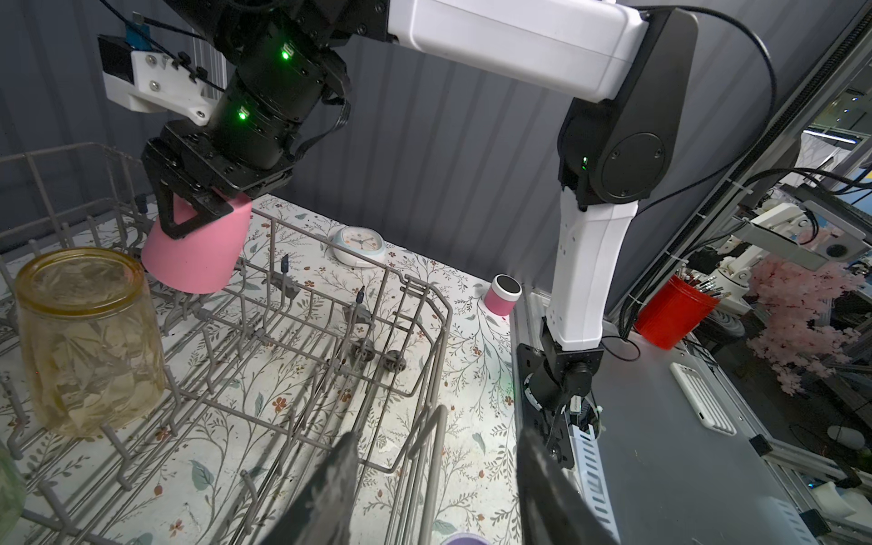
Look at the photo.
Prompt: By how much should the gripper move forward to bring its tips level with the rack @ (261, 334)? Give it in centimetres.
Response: about 25.0 centimetres

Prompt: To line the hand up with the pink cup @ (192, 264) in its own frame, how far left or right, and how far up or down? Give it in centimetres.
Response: left by 23.8 centimetres, then down by 4.0 centimetres

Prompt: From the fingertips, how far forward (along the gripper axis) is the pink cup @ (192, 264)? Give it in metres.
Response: about 0.215 metres

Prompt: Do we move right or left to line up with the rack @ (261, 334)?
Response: left

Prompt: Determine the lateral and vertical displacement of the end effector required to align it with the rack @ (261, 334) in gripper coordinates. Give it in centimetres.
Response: left by 21.4 centimetres, then down by 14.7 centimetres

